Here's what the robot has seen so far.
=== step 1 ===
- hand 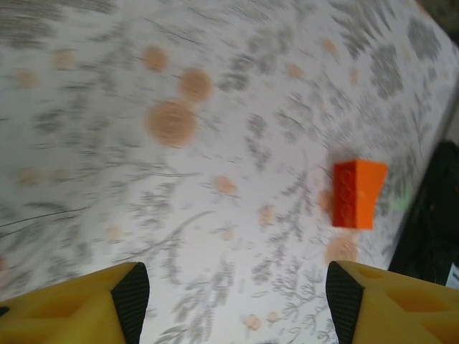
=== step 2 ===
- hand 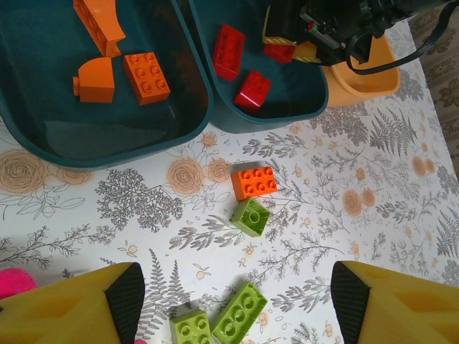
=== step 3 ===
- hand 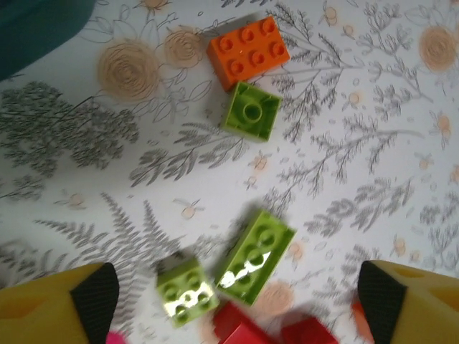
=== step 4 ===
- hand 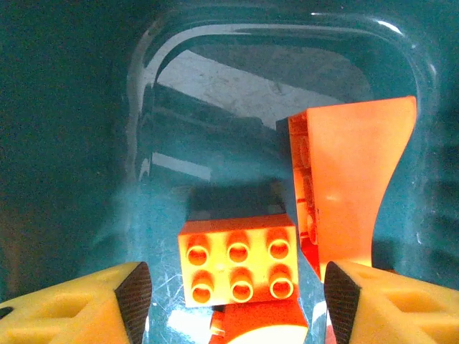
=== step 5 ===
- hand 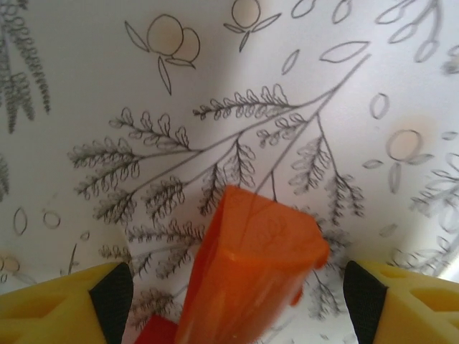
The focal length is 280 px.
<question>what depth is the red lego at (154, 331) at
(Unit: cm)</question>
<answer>10.5</answer>
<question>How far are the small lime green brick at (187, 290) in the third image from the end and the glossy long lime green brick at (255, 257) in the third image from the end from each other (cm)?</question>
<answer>5.3</answer>
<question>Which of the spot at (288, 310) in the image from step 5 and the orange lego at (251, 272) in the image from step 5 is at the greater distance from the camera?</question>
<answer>spot at (288, 310) in the image from step 5</answer>
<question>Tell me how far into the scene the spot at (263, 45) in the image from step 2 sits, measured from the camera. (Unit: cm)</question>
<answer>40.7</answer>
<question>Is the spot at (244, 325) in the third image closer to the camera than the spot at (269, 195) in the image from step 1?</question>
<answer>yes</answer>
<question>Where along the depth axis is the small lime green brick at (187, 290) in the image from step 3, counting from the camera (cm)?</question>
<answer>18.1</answer>
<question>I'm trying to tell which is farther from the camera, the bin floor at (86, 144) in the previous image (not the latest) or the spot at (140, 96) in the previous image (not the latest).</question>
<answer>spot at (140, 96) in the previous image (not the latest)</answer>
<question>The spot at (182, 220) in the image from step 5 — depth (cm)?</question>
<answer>8.9</answer>
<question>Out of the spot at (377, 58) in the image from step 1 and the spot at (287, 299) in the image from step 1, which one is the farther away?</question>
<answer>spot at (377, 58) in the image from step 1</answer>
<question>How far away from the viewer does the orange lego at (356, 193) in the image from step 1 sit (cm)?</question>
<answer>25.0</answer>
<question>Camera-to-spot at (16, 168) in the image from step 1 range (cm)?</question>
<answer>18.6</answer>
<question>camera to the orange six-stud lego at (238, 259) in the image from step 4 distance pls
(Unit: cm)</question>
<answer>11.1</answer>
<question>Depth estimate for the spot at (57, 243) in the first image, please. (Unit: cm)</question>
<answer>18.9</answer>
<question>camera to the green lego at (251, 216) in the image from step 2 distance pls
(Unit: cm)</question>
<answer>31.8</answer>
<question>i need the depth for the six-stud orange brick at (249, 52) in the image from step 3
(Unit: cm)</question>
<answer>18.6</answer>
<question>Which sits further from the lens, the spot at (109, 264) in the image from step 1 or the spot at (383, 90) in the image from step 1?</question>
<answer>spot at (383, 90) in the image from step 1</answer>
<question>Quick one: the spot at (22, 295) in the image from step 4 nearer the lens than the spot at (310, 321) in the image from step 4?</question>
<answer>yes</answer>
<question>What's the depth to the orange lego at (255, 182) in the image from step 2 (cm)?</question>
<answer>32.3</answer>
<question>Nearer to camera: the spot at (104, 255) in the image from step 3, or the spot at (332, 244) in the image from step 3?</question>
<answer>spot at (104, 255) in the image from step 3</answer>
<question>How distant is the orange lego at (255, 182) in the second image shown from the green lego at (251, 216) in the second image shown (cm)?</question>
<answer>4.0</answer>
